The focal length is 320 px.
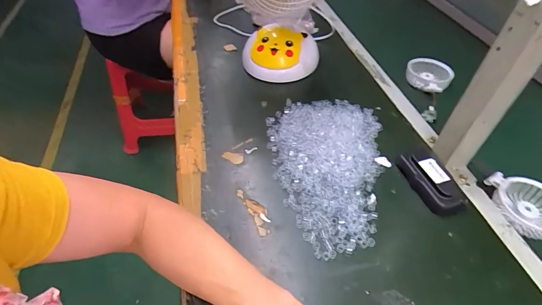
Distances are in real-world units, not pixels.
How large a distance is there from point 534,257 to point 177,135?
0.529 metres

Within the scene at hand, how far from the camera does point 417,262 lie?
0.386m

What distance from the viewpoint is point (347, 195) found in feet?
1.444

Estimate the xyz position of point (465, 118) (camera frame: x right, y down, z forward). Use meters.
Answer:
(0.270, -0.047, 0.444)

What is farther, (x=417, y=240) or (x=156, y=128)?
(x=156, y=128)

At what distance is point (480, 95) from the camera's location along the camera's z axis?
41.9 cm

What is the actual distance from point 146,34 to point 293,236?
88.8 centimetres

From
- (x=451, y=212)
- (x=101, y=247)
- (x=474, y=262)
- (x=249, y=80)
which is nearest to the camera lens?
(x=101, y=247)

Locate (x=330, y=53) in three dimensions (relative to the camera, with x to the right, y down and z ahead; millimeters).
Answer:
(142, -236, 763)

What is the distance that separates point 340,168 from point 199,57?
42.2 cm

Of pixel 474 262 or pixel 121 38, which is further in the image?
pixel 121 38

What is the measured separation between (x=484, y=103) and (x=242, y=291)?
1.233 ft

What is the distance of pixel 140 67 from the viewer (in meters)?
1.117

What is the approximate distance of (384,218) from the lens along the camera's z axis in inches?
16.83

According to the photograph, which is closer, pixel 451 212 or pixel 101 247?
pixel 101 247

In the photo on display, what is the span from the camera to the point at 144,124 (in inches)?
51.20

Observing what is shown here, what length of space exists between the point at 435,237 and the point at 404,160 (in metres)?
0.120

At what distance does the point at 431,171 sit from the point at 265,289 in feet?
0.939

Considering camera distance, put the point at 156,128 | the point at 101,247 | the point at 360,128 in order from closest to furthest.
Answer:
the point at 101,247 < the point at 360,128 < the point at 156,128

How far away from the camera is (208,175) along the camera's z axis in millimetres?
476

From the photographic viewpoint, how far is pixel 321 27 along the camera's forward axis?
30.02 inches

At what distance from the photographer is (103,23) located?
102.2cm

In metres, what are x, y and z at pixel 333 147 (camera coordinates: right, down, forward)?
(0.094, -0.008, 0.485)
